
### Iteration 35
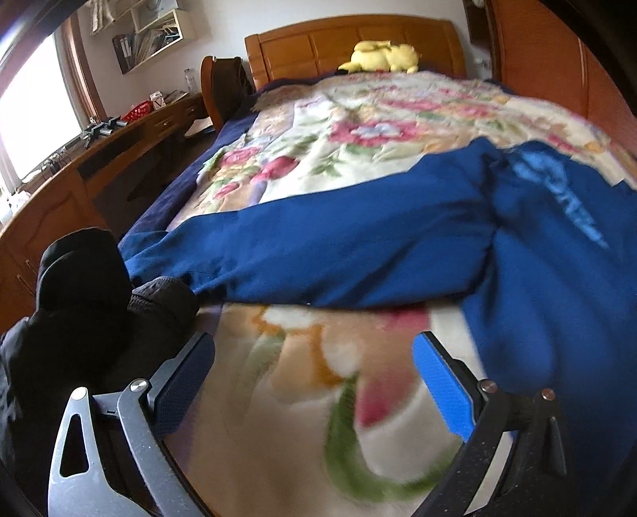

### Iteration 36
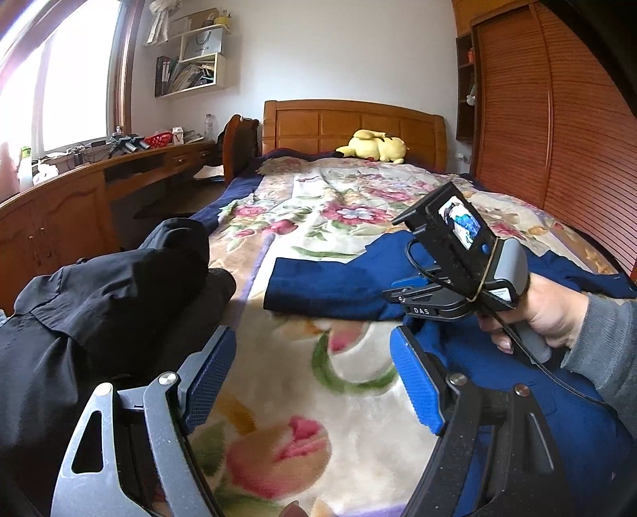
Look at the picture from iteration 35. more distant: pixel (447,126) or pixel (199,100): Pixel (199,100)
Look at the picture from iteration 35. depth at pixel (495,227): 15 centimeters
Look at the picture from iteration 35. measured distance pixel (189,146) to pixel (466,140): 123 centimeters
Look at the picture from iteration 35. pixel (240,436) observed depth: 12 centimeters
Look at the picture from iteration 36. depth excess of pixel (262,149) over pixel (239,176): 53 centimeters
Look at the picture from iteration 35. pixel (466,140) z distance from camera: 34 centimeters
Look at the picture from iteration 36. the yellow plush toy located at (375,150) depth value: 142 centimeters
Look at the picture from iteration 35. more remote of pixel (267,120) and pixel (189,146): Pixel (189,146)
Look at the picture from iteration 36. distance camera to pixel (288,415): 18 centimeters
